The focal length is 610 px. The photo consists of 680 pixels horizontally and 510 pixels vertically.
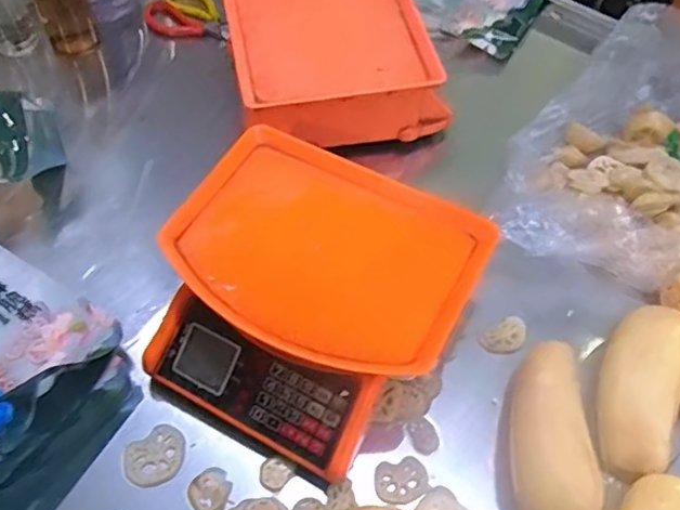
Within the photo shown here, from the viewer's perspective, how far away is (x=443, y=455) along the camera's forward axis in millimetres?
621

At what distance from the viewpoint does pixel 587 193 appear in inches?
31.51

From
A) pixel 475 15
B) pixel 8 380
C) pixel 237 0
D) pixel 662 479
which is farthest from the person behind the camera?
pixel 475 15

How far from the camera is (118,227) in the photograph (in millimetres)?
782

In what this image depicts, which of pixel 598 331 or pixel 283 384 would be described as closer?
pixel 283 384

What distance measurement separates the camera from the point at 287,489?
0.584 metres

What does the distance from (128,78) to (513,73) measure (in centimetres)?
69.2

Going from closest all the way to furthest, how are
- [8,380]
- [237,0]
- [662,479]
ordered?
1. [662,479]
2. [8,380]
3. [237,0]

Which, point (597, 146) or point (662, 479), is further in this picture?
point (597, 146)

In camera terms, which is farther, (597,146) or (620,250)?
(597,146)

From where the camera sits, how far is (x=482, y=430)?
2.097 ft

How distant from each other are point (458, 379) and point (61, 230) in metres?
0.566

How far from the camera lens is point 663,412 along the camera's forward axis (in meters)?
0.603

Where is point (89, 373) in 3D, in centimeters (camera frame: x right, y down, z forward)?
(-27.3, 12.8, 63.6)

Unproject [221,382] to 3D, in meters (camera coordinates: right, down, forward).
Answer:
(-0.121, 0.130, 0.604)

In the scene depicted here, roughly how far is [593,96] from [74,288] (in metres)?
0.736

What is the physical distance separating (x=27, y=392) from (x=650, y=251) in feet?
2.306

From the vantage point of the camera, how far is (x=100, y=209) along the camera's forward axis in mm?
816

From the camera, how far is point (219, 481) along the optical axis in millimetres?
588

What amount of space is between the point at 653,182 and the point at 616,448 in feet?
1.137

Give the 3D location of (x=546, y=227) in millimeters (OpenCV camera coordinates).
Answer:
(231, -28, 715)

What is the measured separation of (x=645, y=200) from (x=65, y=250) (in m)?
0.732

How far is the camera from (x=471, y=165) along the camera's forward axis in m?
1.001
